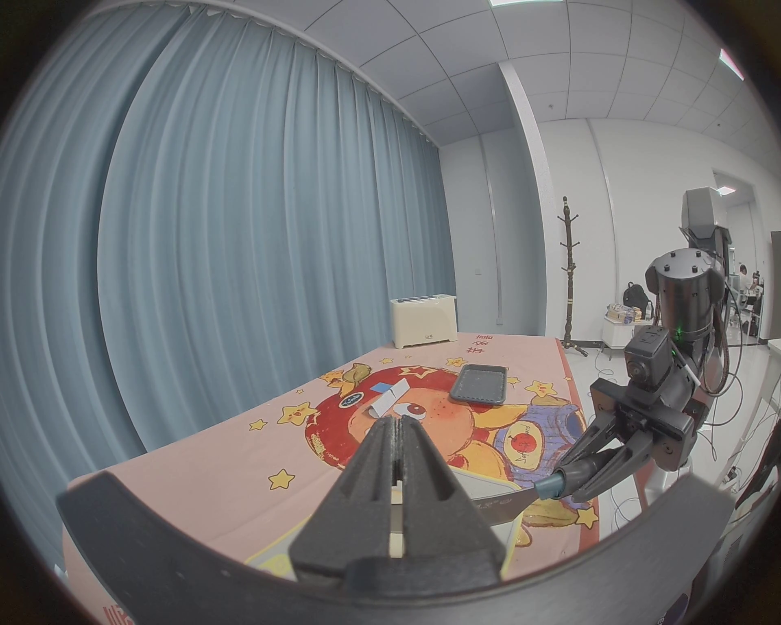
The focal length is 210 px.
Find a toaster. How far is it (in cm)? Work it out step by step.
Position in the image: (421, 320)
Edge pixels: (392, 324), (455, 317)
Size in pixels = √((455 − 392)² + (324 − 317)²) = 63 px
True size ≈ 22.2 cm
Depth = focal length × true size / size in pixels = 210 × 22.2 / 63 = 74.0 cm
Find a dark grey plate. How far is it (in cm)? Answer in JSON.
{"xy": [481, 383], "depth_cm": 42.3}
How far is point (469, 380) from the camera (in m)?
0.45
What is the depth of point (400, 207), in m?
1.76
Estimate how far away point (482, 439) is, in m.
0.27
